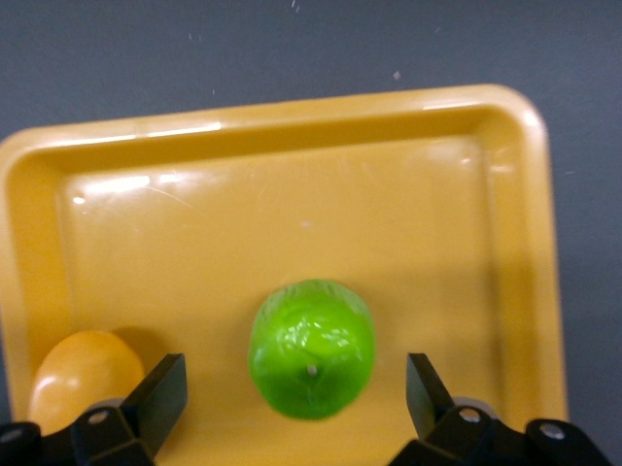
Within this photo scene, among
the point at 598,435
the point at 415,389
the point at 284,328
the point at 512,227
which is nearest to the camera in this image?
the point at 415,389

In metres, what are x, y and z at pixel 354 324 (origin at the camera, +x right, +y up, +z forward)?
(0.019, -0.043, 0.180)

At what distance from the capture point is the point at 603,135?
0.820 feet

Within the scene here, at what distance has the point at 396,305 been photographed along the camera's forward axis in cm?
24.9

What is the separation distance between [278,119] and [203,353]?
0.515 ft

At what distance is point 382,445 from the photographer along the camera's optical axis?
25.3 centimetres

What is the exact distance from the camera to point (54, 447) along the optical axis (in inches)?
4.00

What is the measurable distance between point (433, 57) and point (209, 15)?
0.148 meters

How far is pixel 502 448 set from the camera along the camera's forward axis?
0.098 meters

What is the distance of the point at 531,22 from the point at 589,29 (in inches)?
1.54

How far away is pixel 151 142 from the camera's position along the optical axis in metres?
0.221

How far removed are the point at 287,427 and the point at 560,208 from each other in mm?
235

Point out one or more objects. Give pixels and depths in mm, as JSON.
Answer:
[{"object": "apple", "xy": [312, 349], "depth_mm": 170}]

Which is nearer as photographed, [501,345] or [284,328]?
[284,328]

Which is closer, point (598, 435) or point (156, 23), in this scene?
point (156, 23)

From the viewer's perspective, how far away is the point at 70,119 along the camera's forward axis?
0.239 meters

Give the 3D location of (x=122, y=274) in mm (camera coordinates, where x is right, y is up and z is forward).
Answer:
(-124, -26, 243)

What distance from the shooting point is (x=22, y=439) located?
9.7 cm
